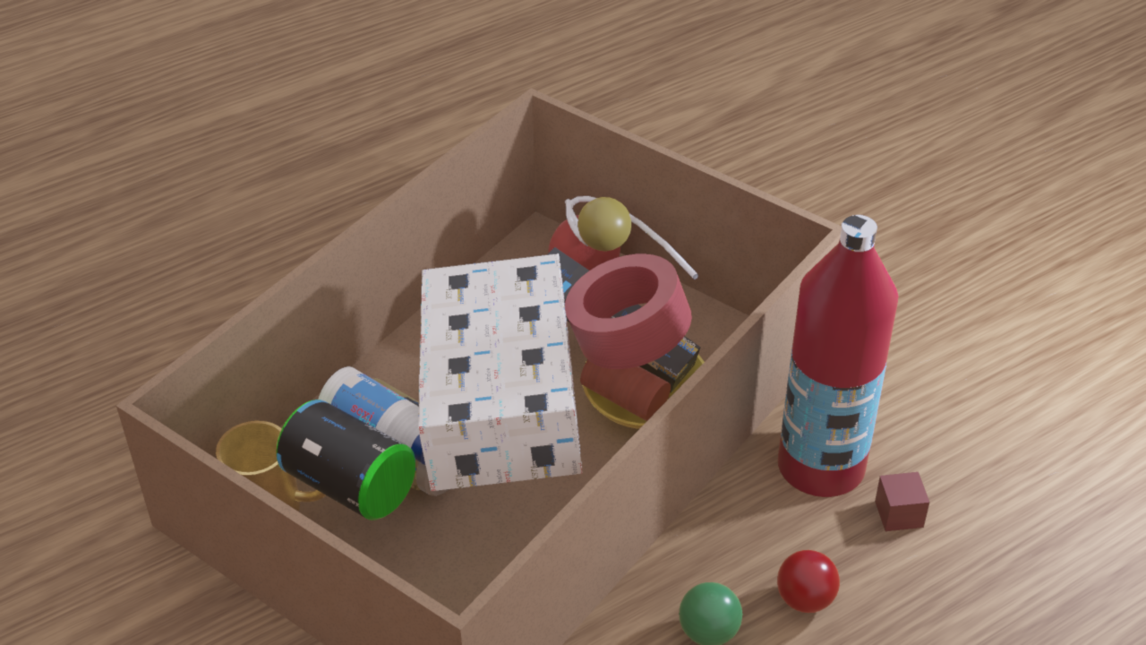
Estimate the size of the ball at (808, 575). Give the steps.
Real size: about 5.5 cm
Edges: (808, 550), (808, 612)
Size in pixels = 612 - 550 = 62 px
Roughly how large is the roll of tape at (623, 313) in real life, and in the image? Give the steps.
Real size: about 10.9 cm
Edges: (574, 332), (682, 291)
Size in pixels = sqrt((682 - 574)^2 + (332 - 291)^2) = 116 px
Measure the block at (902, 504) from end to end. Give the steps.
Real size: about 5.2 cm
Edges: (899, 474), (905, 528)
Size in pixels = sqrt((905 - 899)^2 + (528 - 474)^2) = 54 px
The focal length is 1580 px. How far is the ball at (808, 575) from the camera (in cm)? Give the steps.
Distance = focal length * real size / size in pixels = 1580 * 5.5 / 62 = 140.2 cm
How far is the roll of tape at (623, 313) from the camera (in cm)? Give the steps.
Distance = focal length * real size / size in pixels = 1580 * 10.9 / 116 = 148.5 cm
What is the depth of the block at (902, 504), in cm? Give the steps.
Distance = focal length * real size / size in pixels = 1580 * 5.2 / 54 = 152.1 cm
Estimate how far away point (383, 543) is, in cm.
150.4
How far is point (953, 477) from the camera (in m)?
1.56
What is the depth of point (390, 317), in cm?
169.6
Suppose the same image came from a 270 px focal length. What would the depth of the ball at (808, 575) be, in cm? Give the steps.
Distance = focal length * real size / size in pixels = 270 * 5.5 / 62 = 24.0 cm
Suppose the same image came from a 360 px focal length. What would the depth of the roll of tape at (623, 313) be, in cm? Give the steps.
Distance = focal length * real size / size in pixels = 360 * 10.9 / 116 = 33.8 cm
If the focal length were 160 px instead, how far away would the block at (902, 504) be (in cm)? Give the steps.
Distance = focal length * real size / size in pixels = 160 * 5.2 / 54 = 15.4 cm
